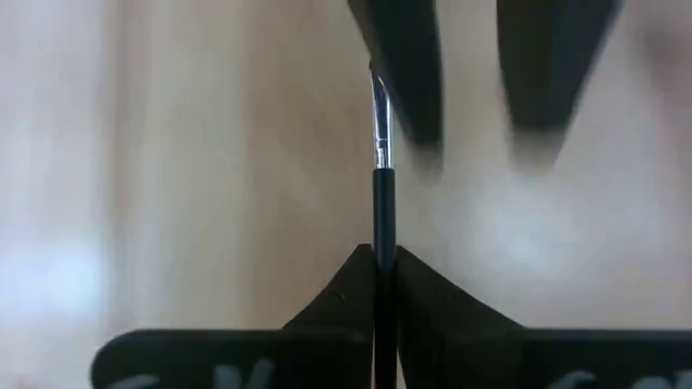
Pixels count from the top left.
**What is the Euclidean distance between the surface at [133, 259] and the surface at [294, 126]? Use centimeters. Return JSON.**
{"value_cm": 7.1}

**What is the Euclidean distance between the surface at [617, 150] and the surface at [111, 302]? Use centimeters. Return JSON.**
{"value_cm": 16.6}

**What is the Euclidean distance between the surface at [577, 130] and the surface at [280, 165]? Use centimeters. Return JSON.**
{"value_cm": 9.3}

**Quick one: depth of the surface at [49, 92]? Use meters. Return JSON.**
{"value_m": 0.136}

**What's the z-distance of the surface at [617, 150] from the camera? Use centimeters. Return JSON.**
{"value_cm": 10.1}

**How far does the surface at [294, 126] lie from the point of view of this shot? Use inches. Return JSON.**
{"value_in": 4.6}

